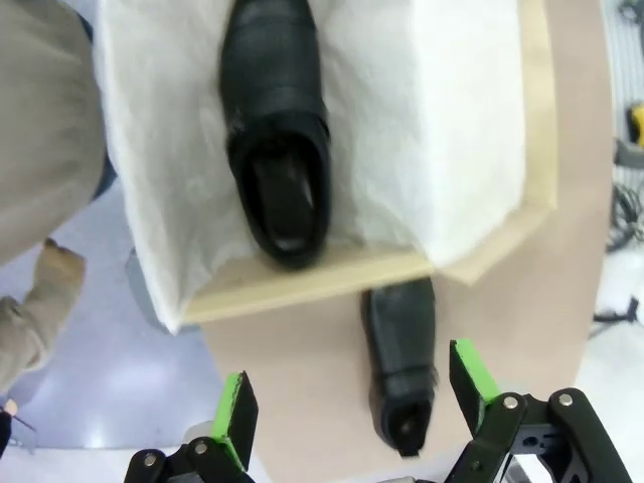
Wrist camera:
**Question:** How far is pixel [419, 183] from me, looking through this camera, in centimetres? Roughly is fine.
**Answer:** Looks like 26 cm.

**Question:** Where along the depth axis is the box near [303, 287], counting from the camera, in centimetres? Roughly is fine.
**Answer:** The box near [303, 287] sits about 27 cm away.

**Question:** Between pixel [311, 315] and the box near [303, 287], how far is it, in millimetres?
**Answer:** Straight line: 151 mm.

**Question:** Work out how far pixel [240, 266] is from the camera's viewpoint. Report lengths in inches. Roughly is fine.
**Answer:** Depth: 13 in.

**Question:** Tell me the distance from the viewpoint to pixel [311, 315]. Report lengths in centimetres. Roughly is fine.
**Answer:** It's about 42 cm away.

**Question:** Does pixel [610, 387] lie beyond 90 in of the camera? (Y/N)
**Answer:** N

